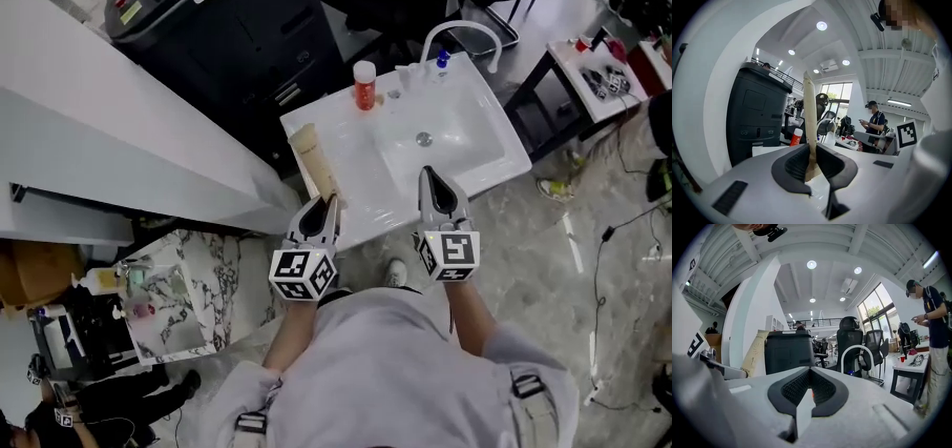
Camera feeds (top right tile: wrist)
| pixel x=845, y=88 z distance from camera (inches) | 187 |
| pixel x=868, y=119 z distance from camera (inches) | 126 |
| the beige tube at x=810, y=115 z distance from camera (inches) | 4 |
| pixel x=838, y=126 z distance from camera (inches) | 164 |
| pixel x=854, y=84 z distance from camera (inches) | 162 |
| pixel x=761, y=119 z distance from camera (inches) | 18 |
